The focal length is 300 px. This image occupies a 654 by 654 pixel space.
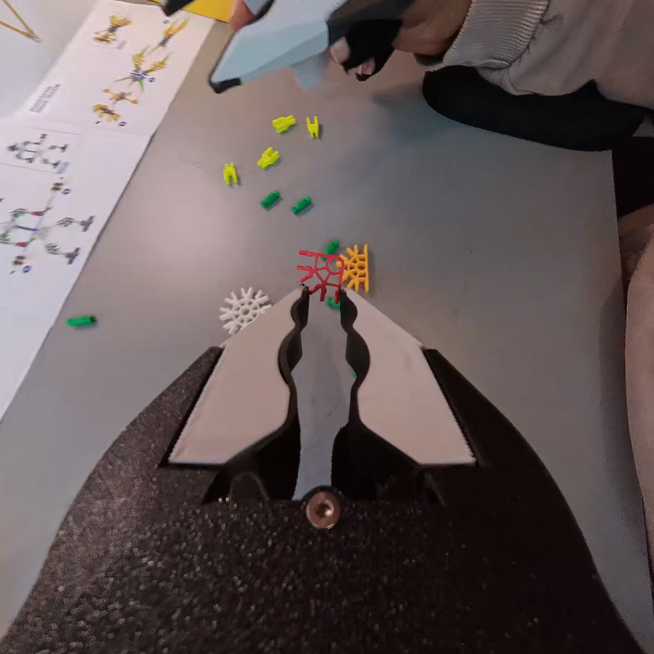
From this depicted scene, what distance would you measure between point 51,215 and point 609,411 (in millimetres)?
453

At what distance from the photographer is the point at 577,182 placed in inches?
9.43

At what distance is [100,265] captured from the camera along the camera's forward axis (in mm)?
241

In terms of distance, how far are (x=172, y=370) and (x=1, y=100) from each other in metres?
0.332

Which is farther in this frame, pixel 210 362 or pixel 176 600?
pixel 210 362

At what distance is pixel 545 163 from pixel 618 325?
14.5 cm

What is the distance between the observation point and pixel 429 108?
0.889 ft

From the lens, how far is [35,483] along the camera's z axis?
0.195 metres

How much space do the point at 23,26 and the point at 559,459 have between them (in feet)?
1.960

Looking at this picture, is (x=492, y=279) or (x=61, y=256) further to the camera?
(x=61, y=256)

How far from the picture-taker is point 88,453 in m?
0.199

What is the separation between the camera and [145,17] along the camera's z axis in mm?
329

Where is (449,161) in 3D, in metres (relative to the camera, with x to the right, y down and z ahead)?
(0.106, -0.143, 0.252)

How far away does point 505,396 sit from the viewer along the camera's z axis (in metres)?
0.196

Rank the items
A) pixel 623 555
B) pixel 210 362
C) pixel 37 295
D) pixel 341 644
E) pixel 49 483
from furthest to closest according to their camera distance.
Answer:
pixel 37 295
pixel 49 483
pixel 623 555
pixel 210 362
pixel 341 644

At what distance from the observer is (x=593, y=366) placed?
198 millimetres

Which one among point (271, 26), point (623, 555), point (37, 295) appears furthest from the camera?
point (37, 295)

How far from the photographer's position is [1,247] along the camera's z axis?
249 mm

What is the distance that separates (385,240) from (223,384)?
0.622 feet

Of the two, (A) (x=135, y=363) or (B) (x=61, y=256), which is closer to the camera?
(A) (x=135, y=363)

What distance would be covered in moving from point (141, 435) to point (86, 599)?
31 millimetres

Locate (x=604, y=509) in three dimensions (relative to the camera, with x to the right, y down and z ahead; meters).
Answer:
(0.163, 0.107, 0.175)

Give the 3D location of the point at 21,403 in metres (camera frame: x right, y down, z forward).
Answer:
(-0.215, 0.054, 0.211)
